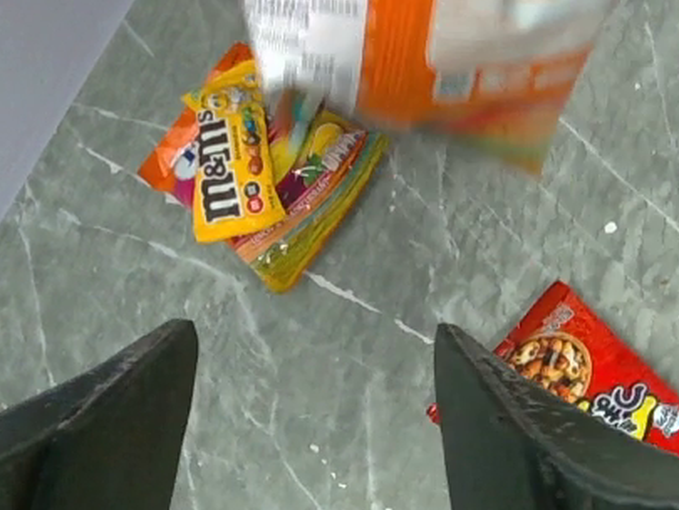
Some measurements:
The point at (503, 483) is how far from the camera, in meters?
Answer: about 0.08 meters
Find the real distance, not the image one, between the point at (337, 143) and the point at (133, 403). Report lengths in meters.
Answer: about 0.37 meters
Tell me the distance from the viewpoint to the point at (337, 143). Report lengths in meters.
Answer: about 0.46 meters
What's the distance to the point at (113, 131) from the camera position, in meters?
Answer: about 0.59 meters
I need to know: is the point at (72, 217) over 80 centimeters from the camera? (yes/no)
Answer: no
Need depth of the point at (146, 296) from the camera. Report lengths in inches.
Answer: about 21 inches
